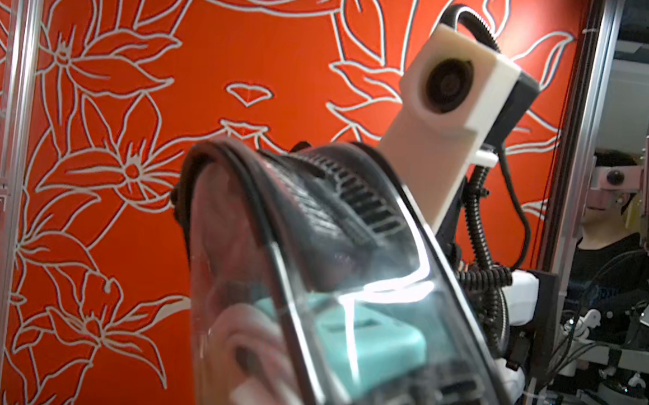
1. distance from camera to point (x=239, y=125)?
approximately 70.6 cm
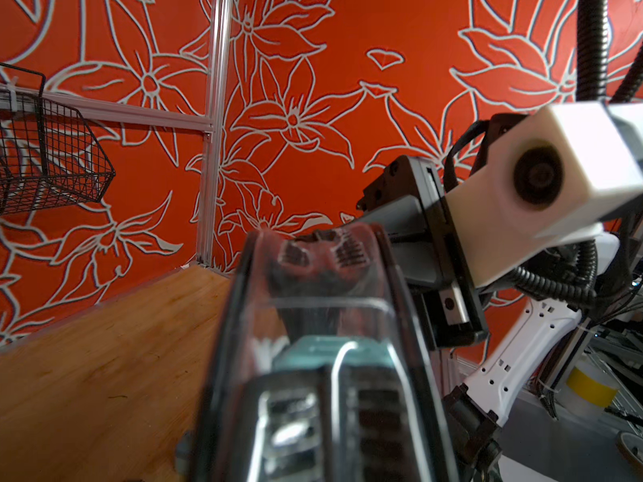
2. distance from camera to point (x=44, y=301)?
approximately 56.0 cm
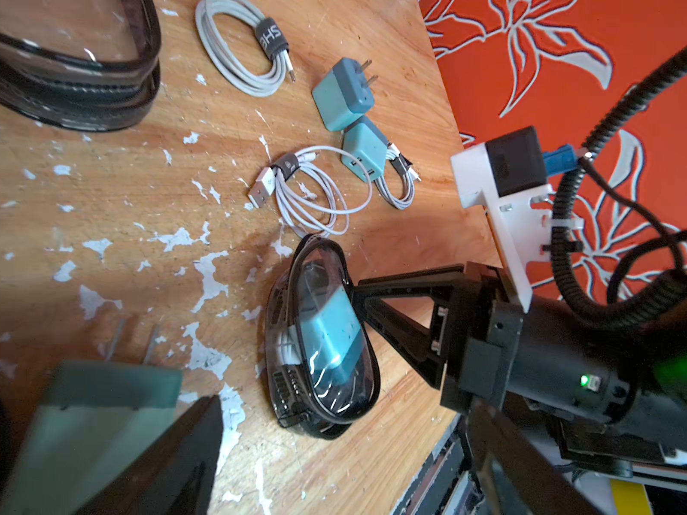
3. distance from camera to the filled pouch at (x=320, y=343)?
approximately 15.6 cm
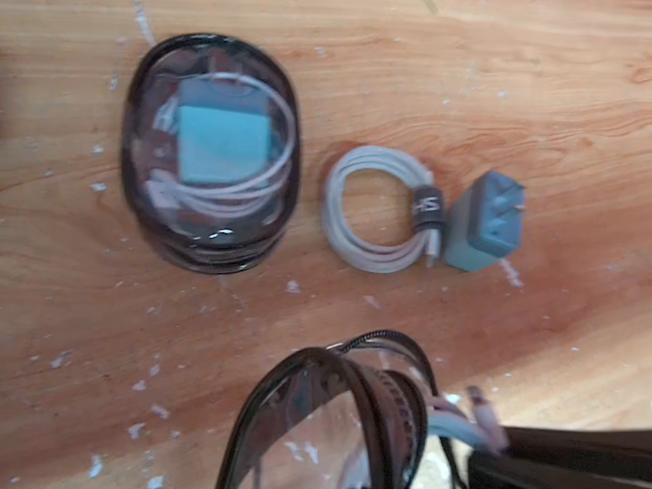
4. distance from camera to point (x=497, y=115)?
approximately 30.5 cm
